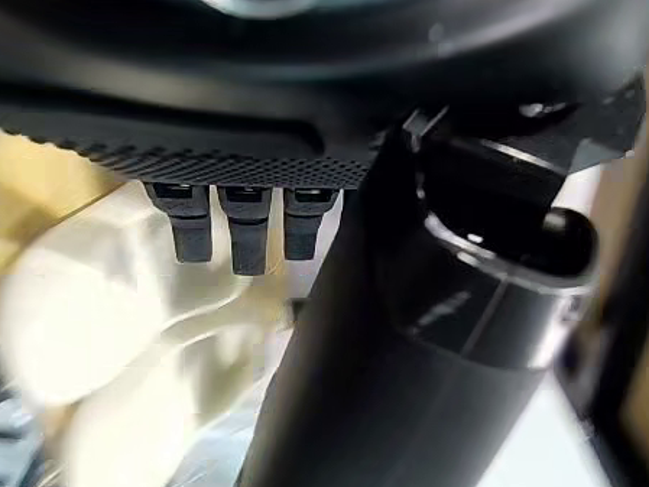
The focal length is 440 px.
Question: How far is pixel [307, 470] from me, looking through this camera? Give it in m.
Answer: 0.075

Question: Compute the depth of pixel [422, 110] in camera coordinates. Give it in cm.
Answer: 6.2

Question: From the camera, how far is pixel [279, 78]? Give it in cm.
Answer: 6.1

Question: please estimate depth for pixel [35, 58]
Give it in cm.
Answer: 5.3

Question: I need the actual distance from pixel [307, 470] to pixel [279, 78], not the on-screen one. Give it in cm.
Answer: 6.3

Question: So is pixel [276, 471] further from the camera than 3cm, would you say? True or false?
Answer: True

